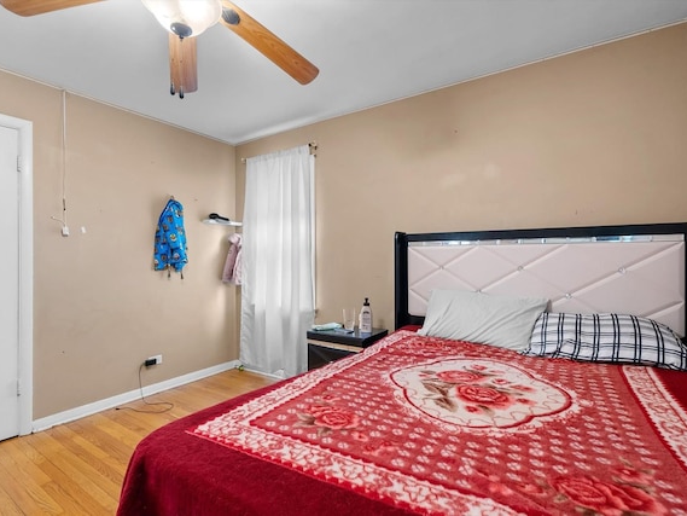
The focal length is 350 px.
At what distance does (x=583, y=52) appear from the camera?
230 cm

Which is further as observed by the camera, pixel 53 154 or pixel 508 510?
pixel 53 154

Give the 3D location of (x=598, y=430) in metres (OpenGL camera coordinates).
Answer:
(0.80, -0.54, -1.12)

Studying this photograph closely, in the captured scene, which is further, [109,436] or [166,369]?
[166,369]

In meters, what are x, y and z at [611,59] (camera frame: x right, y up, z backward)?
(1.66, 1.23, -2.22)

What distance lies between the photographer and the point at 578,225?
2301 mm

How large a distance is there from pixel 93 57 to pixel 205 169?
5.03ft

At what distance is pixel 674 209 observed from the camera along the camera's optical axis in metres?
2.07

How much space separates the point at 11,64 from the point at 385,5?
2552mm

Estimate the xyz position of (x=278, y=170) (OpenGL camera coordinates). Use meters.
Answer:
(-0.68, 0.91, -3.63)

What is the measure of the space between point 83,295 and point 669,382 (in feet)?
12.2

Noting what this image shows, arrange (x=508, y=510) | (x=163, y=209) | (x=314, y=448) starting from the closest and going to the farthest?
(x=508, y=510) → (x=314, y=448) → (x=163, y=209)

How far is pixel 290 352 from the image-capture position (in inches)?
137

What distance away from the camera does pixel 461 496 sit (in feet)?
2.61

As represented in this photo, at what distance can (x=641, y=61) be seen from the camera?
2.15 metres

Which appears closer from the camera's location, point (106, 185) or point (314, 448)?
point (314, 448)

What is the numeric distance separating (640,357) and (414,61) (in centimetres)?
218

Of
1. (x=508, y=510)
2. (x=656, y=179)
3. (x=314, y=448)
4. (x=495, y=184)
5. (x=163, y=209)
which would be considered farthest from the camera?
(x=163, y=209)

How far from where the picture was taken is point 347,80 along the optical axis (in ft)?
8.71

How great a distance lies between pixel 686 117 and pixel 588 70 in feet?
1.98

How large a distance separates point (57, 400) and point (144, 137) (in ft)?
7.57

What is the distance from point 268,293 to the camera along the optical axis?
3.66m

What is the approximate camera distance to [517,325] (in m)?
2.17
